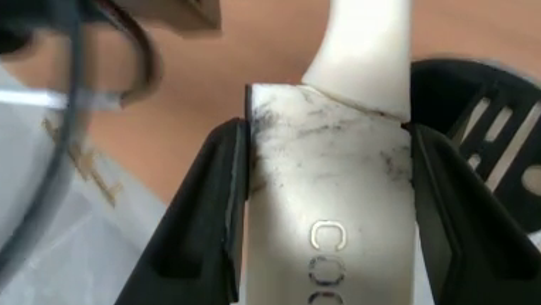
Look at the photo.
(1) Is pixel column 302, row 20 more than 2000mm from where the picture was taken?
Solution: No
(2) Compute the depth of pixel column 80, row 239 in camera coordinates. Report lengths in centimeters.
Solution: 138.3
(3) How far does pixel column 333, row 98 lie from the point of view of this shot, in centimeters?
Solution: 15.0
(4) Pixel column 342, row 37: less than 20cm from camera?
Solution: Yes
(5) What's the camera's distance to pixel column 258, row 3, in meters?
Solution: 0.713
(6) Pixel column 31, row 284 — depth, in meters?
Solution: 1.356
